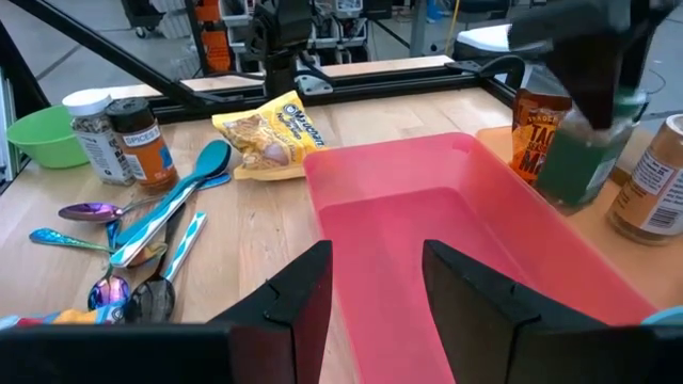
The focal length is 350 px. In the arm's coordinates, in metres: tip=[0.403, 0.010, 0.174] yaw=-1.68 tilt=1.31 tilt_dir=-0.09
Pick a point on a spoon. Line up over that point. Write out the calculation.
Spoon: pixel (96, 212)
Spot straight below the gripper: below the picture
Gap right in the picture ≈ -0.280 m
Gap up in the picture ≈ 0.205 m
Picture right, in the arm's axes = (cos(yaw), sin(yaw)) = (cos(-1.68), sin(-1.68)) = (-0.109, -0.994)
Picture up, in the arm's axes = (-sin(yaw), cos(yaw)) = (0.994, -0.109)
Move = gap right * picture right + gap up * picture up = -0.280 * (-0.109, -0.994) + 0.205 * (0.994, -0.109) = (0.234, 0.256) m
Target = tip + move = (0.403, 0.010) + (0.234, 0.256) = (0.637, 0.266) m
Length of the move = sqrt(0.234^2 + 0.256^2) = 0.347 m
Lined up before the move (within 0.02 m)? 0.347 >= 0.02, so no
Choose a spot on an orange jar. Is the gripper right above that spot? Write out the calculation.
Orange jar: pixel (129, 112)
Spot straight below the gripper: below the picture
Gap right in the picture ≈ -0.232 m
Gap up in the picture ≈ 0.255 m
Picture right, in the arm's axes = (cos(yaw), sin(yaw)) = (cos(-1.68), sin(-1.68)) = (-0.109, -0.994)
Picture up, in the arm's axes = (-sin(yaw), cos(yaw)) = (0.994, -0.109)
Move = gap right * picture right + gap up * picture up = -0.232 * (-0.109, -0.994) + 0.255 * (0.994, -0.109) = (0.279, 0.203) m
Target = tip + move = (0.403, 0.010) + (0.279, 0.203) = (0.682, 0.213) m
Length of the move = sqrt(0.279^2 + 0.203^2) = 0.345 m
Lined up (within 0.02 m)? 0.345 >= 0.02, so no
